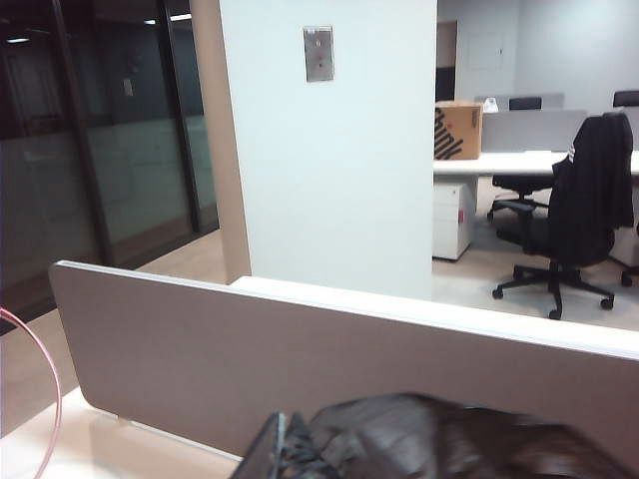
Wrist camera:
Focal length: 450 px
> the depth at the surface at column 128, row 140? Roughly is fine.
~372 centimetres
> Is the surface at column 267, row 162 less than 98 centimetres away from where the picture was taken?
no
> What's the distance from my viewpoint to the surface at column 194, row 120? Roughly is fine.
~431 centimetres
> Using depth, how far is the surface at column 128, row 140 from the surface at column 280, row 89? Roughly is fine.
~220 centimetres
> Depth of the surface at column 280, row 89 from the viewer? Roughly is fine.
~203 centimetres
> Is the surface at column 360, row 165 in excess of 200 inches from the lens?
no
